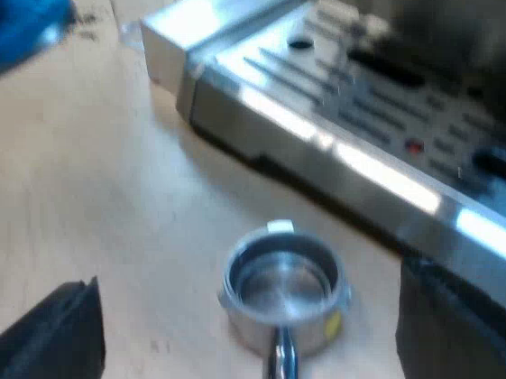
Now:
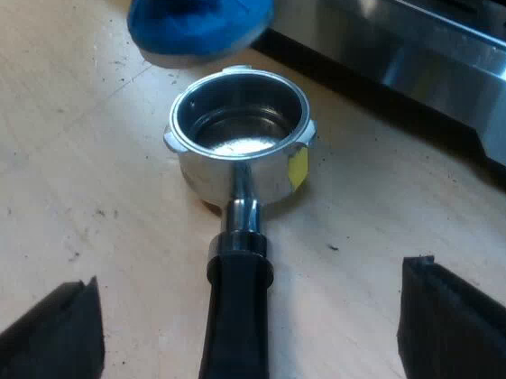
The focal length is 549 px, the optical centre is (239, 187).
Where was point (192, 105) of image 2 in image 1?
[239, 260]
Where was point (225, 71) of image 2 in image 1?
[269, 228]
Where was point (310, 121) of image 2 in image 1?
[344, 285]
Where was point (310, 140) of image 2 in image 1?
[346, 303]
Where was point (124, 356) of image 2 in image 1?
out of view
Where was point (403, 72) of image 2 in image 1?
[422, 237]
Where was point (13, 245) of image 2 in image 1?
hidden
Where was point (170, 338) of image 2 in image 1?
out of view
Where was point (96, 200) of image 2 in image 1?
[151, 335]
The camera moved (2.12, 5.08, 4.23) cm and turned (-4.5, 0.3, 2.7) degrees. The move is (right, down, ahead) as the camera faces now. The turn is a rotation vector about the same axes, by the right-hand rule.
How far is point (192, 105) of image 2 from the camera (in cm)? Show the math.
Same point in image 1: (239, 260)
Lens distortion: small
Without the rotation = (239, 260) rotated by (4.5, -0.3, -2.7) degrees = (239, 216)
Parallax in y = 216 - 105 = 111 px
Pixels from centre = 216 - 187 = 29 px
Depth = (focal length · move down - pixels from centre · move ahead) / parallax = (549 · 5.08 - 29 · 4.23) / 111 = (2788.92 - 122.67) / 111 = 2666.25 / 111 = 24.0 cm
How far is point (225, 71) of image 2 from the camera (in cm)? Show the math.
Same point in image 1: (269, 228)
Lens distortion: small
Without the rotation = (269, 228) rotated by (4.5, -0.3, -2.7) degrees = (267, 183)
Parallax in y = 183 - 71 = 112 px
Pixels from centre = 183 - 187 = -4 px
Depth = (focal length · move down - pixels from centre · move ahead) / parallax = (549 · 5.08 - (-4) · 4.23) / 112 = (2788.92 - (-16.92)) / 112 = 2805.84 / 112 = 25.1 cm
